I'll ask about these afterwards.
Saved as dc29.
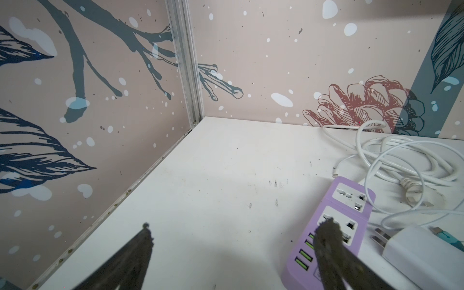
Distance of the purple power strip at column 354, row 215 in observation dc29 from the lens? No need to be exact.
Its depth is about 19 cm.
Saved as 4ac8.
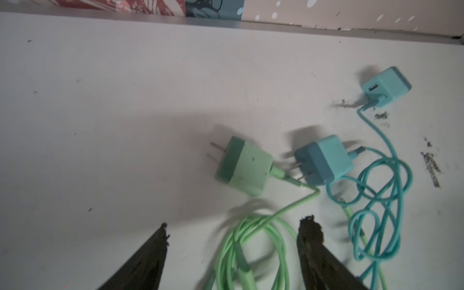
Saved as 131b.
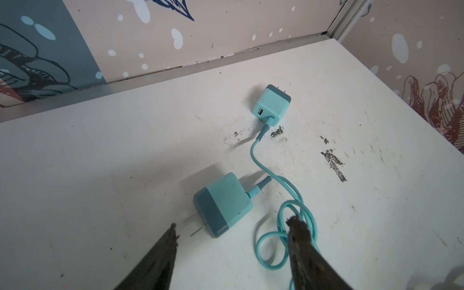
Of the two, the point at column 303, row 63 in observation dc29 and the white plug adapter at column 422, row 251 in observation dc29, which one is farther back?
Farther: the point at column 303, row 63 in observation dc29
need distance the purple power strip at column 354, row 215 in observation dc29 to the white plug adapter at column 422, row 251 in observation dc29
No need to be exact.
Close to 6 cm.
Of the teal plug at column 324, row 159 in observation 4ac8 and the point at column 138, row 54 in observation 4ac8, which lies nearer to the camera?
That would be the teal plug at column 324, row 159 in observation 4ac8.
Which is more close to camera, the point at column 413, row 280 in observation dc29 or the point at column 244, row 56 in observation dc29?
Looks like the point at column 413, row 280 in observation dc29.
